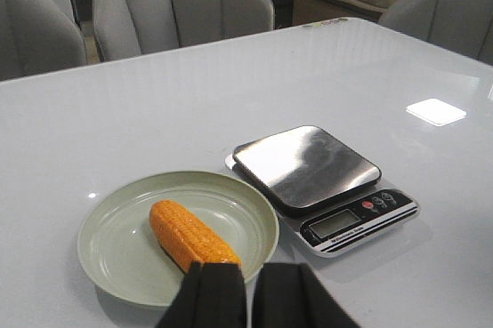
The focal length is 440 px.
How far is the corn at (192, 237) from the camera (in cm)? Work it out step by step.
Real size ≈ 4.4 cm
Endpoints: (172, 258), (206, 225)
Size in the image = √((206 - 172)² + (258 - 225)²) = 47 px
Depth = focal length × real size / size in the image = 440 × 4.4 / 47 = 41.2 cm
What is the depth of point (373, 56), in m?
0.899
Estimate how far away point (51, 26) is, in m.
0.953
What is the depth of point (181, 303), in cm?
9.3
